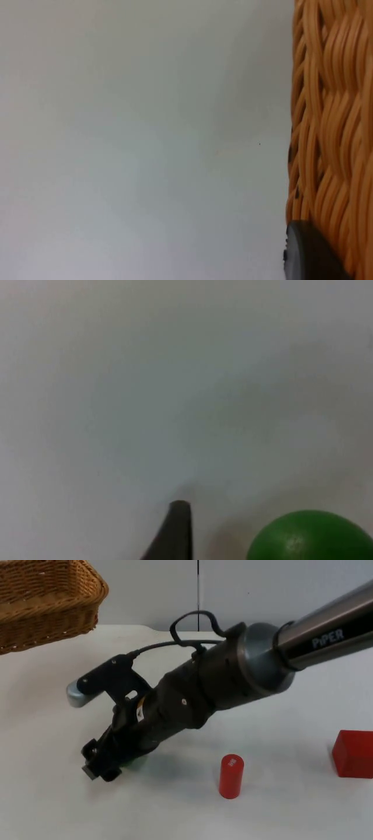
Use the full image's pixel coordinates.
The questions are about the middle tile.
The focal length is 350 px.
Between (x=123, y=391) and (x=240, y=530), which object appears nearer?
(x=240, y=530)

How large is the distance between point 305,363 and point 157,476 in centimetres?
8.3

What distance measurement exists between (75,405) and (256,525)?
3.49 inches

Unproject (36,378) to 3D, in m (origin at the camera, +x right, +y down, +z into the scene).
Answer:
(-0.065, -0.023, 0.157)

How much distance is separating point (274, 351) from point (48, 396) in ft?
0.334

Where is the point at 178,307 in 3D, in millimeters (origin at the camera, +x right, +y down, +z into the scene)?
(-3, -58, 170)

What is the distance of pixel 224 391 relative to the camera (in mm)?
155

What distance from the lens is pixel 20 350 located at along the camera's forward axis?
0.162 meters

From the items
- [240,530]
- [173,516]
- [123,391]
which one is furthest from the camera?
[123,391]

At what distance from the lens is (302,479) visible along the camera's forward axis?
0.463 feet

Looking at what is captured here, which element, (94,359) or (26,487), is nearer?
(26,487)

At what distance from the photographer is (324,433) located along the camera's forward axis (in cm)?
14.8

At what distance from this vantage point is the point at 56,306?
17.0 cm

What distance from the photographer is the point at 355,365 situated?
15.9 cm

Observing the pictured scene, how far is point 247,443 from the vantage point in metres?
0.146

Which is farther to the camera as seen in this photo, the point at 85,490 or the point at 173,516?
the point at 85,490

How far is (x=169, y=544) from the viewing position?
0.085 metres

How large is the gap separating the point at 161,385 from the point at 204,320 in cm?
4.0

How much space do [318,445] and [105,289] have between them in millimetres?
123

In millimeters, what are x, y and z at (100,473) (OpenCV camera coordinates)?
(-34, 17, 142)

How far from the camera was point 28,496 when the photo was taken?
139 mm

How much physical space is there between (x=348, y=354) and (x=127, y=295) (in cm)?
10.7

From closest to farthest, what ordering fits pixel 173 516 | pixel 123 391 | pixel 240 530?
1. pixel 173 516
2. pixel 240 530
3. pixel 123 391
